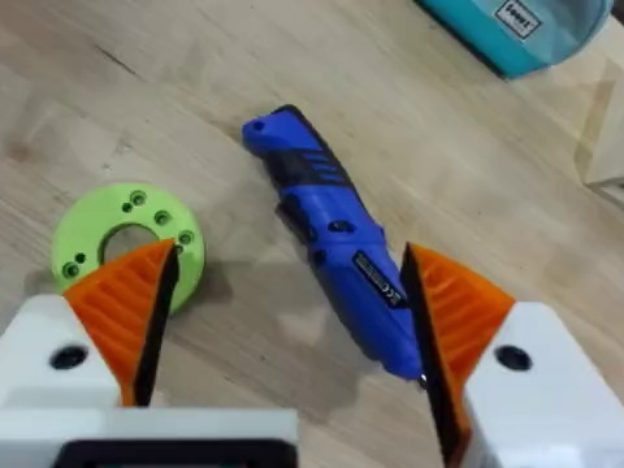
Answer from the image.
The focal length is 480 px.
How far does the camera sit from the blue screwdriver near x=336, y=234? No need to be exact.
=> ~12 inches
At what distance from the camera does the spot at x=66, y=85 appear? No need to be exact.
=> ~12 inches
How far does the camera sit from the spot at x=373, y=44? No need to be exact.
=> ~15 inches
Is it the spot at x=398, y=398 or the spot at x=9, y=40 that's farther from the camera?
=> the spot at x=398, y=398
